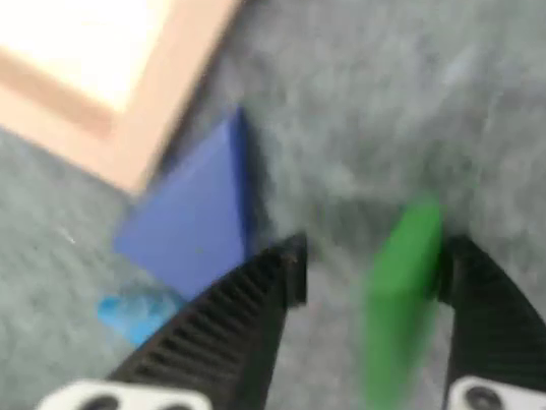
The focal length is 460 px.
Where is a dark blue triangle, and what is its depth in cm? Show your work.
Pixel: (186, 235)
Opposite edges: (171, 173), (247, 250)
Span in pixels = √((247 - 171)² + (250 - 173)²) = 108 px
True span ≈ 2.6 cm
Depth = focal length · true span / span in pixels = 460 · 2.6 / 108 = 11.1 cm
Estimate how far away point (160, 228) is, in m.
0.109
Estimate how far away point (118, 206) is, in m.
0.115
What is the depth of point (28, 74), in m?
0.096
